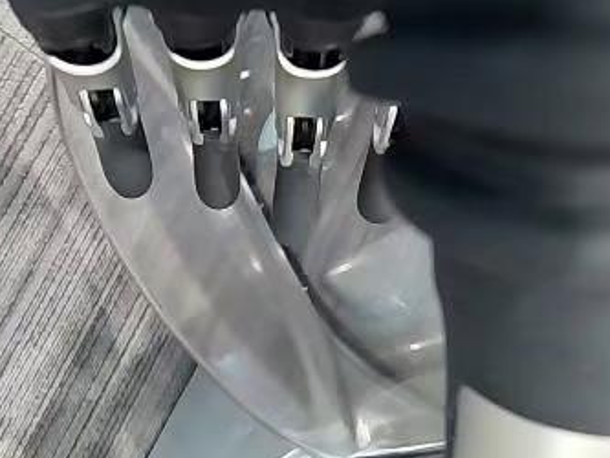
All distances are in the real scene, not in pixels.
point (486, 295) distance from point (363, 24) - 4.3 cm
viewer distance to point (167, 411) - 59.5 cm
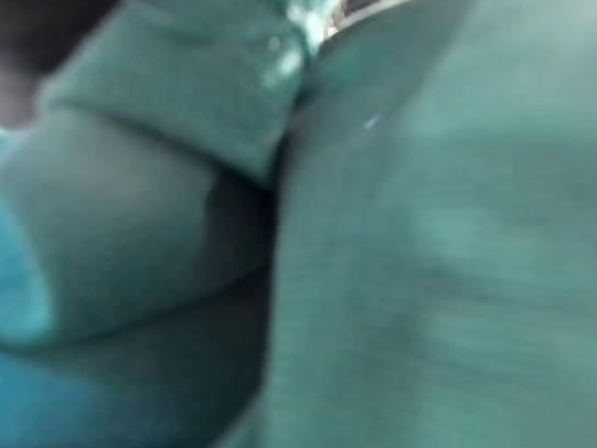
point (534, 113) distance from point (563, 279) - 3.4 cm
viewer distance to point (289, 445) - 7.3 cm
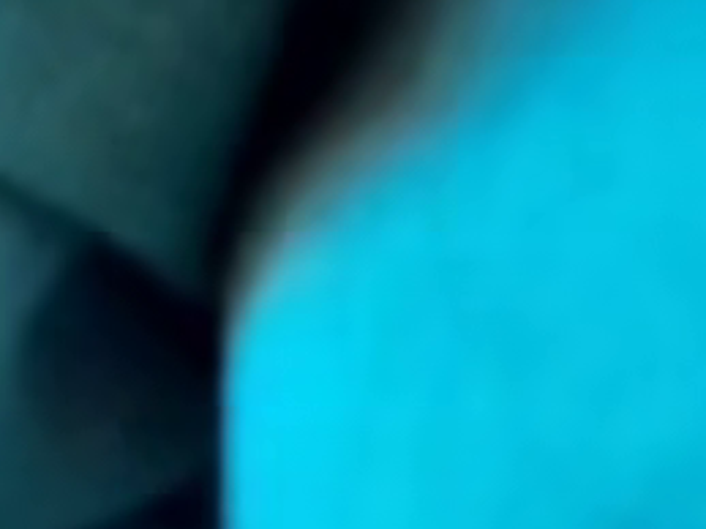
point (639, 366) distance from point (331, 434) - 2.7 cm
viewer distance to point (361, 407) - 7.0 cm
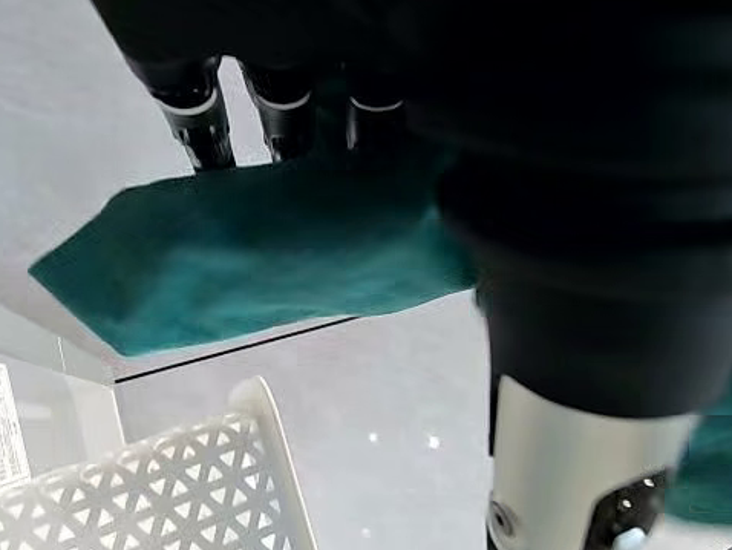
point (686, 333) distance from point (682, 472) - 8.8 cm
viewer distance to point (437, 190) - 7.6 cm
